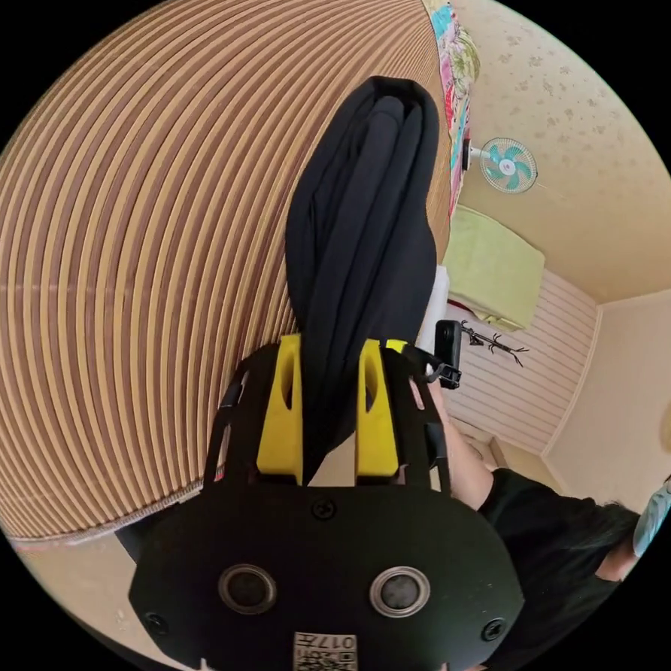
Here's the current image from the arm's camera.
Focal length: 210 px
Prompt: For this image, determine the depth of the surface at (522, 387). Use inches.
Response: 81.1 inches.

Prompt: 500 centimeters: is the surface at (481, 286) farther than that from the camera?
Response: No.

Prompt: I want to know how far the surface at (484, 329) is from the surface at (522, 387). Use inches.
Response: 39.1 inches.

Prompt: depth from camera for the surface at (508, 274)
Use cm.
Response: 180.6 centimeters.

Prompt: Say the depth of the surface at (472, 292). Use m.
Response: 1.957 meters.

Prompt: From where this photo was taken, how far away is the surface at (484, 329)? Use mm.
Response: 2198 millimeters.

